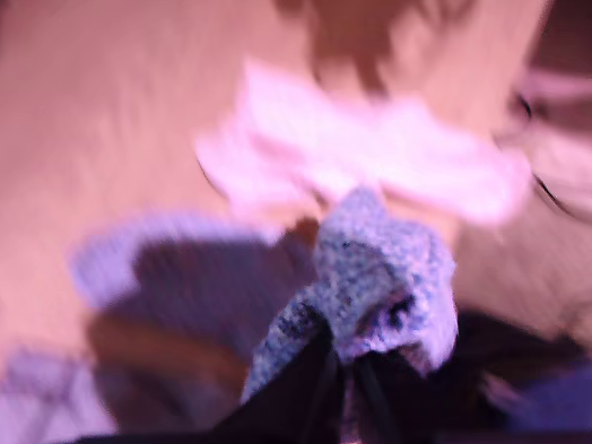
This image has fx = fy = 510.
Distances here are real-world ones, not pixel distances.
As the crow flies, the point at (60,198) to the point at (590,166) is 1.27 m.
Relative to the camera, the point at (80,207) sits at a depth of 0.39 m.
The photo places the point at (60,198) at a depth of 0.39 m.
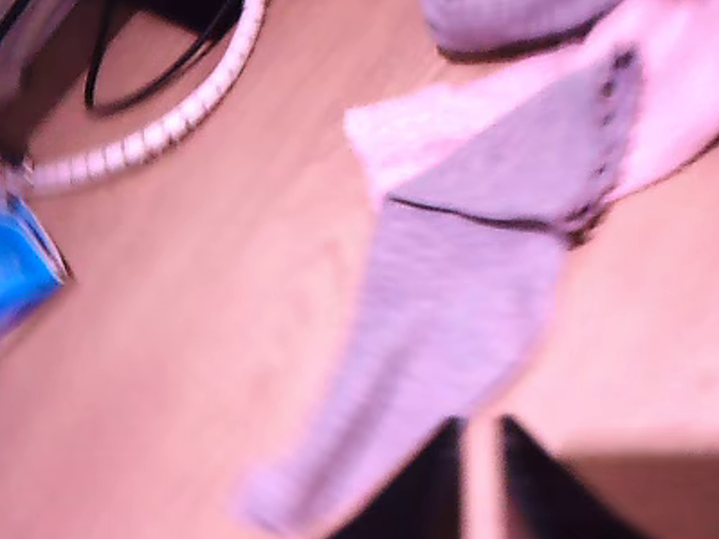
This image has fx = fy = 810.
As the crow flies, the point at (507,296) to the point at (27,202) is 0.30 m.
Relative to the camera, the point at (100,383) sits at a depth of 0.40 m.
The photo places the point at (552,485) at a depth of 0.10 m.
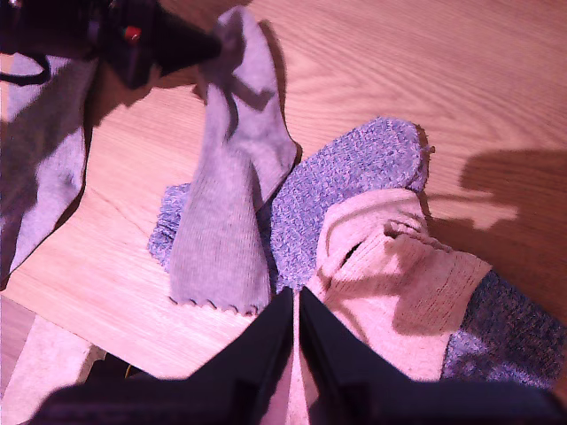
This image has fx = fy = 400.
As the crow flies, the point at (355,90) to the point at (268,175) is 0.10 m.
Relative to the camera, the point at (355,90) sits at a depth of 0.32 m.
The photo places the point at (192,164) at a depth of 0.34 m.
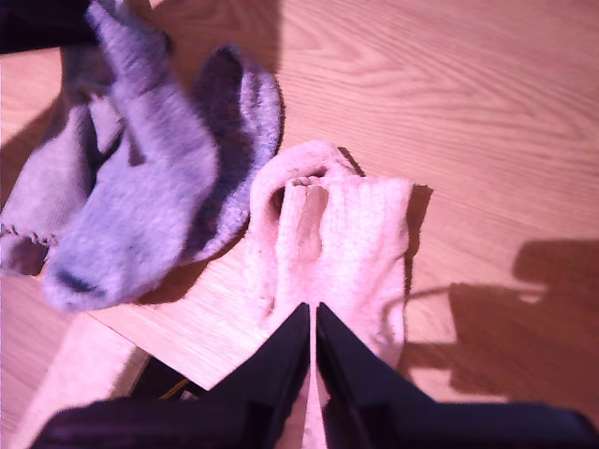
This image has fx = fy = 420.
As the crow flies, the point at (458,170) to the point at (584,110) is 0.10 m.
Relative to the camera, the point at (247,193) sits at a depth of 0.32 m.
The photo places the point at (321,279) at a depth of 0.28 m.
